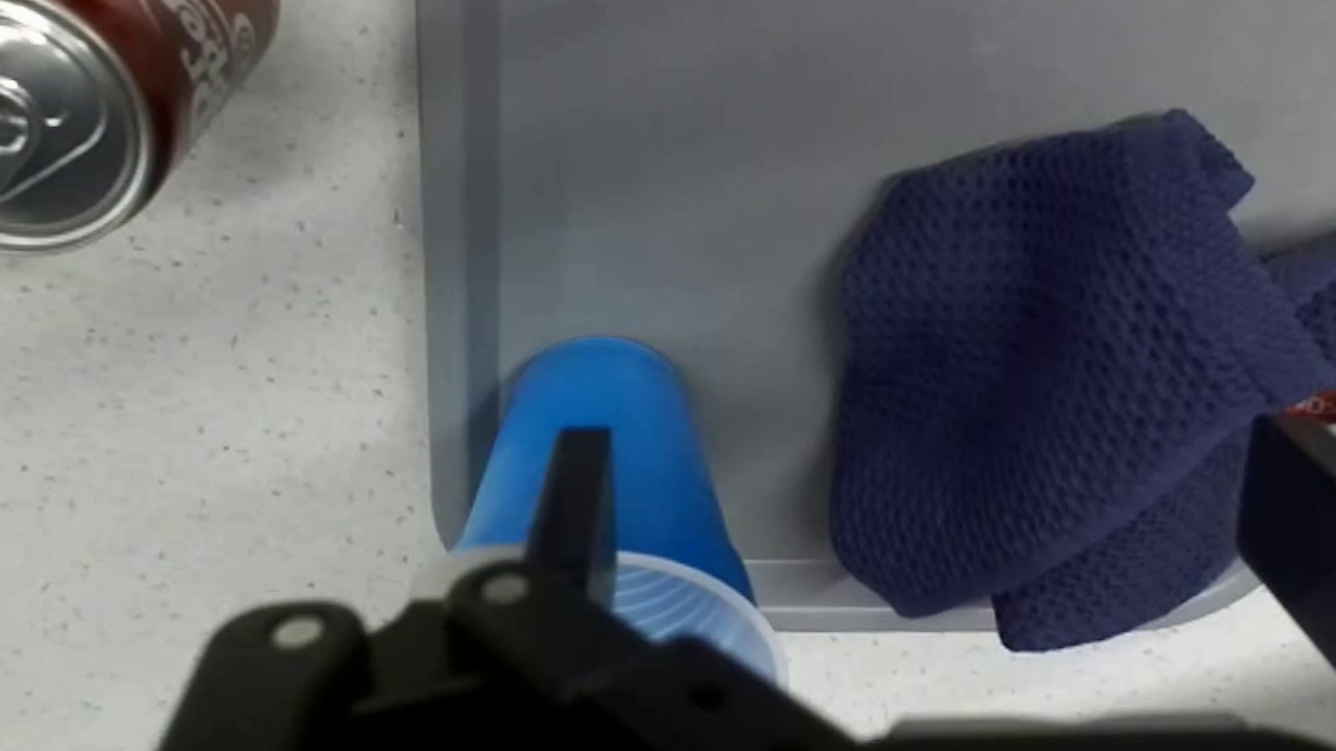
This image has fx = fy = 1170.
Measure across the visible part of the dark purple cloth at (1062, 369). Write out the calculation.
Physical span: about 16.9 cm
Edges: (889, 601), (1227, 150)
Apparent span = sqrt((1227 - 889)^2 + (601 - 150)^2) = 564 px
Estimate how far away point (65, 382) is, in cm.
35.8
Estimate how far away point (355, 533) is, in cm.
39.8
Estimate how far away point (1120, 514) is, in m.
0.309
